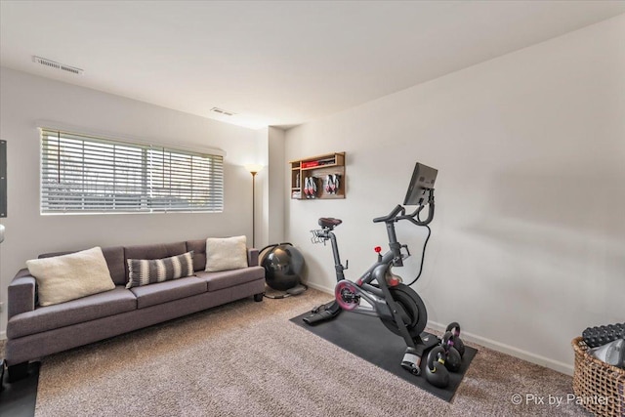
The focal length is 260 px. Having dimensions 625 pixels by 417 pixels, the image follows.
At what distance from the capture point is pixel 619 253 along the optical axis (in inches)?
72.2

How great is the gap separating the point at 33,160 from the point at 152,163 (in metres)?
1.09

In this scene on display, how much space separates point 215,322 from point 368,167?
2572 millimetres

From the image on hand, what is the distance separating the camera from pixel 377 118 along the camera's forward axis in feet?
10.6

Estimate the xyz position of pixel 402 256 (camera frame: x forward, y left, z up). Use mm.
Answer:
(2387, -829, -439)

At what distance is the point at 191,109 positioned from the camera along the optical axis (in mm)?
3605

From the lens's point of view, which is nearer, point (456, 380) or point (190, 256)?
point (456, 380)

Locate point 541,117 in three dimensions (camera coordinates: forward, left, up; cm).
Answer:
(213, -187, 74)

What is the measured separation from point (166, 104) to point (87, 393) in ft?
10.2

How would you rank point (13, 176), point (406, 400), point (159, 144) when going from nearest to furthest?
point (406, 400) < point (13, 176) < point (159, 144)

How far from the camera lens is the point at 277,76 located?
2682mm

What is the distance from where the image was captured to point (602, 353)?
5.32 ft

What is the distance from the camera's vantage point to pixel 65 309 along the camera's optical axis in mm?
2137

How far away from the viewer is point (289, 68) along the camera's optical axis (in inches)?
99.8

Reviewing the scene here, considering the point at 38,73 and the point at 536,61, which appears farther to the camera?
the point at 38,73

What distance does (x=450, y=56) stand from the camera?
2320 mm

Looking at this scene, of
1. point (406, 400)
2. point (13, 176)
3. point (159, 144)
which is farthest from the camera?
point (159, 144)

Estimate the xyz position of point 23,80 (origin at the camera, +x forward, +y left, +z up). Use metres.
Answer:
(2.59, 2.88, 1.28)

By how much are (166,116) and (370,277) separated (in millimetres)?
3350

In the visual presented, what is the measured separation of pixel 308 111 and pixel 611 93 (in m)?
2.91

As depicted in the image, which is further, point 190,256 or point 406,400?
point 190,256

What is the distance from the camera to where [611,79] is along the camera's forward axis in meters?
1.86

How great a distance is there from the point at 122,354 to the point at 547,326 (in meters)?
3.55
